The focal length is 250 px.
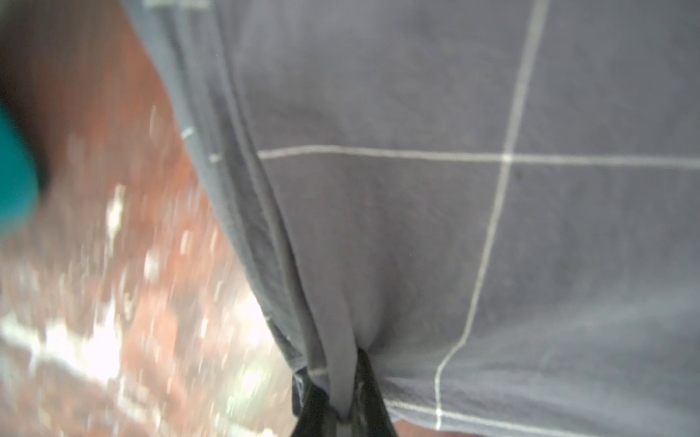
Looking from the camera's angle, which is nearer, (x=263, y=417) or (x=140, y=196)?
(x=140, y=196)

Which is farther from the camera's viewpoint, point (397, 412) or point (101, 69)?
point (397, 412)

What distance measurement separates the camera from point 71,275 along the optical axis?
4.35 inches

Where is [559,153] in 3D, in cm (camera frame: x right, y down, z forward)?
(5.3, -1.5, 6.0)

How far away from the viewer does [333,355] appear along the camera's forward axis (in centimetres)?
7.6

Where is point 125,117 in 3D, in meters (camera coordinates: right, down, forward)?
(-0.075, -0.033, 0.084)

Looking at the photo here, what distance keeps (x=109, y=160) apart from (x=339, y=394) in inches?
4.35

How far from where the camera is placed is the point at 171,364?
0.121 meters

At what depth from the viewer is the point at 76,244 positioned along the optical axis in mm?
105

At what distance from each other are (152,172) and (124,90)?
2.6 cm

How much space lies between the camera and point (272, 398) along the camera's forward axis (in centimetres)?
11.9

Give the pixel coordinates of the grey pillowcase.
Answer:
(416,234)

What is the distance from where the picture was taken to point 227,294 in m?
0.103

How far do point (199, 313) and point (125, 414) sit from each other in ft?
0.304

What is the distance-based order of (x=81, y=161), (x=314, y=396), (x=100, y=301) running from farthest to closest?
(x=100, y=301) → (x=81, y=161) → (x=314, y=396)

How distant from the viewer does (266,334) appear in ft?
0.352

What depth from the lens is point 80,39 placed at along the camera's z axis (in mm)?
78

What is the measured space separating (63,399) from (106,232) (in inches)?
4.72
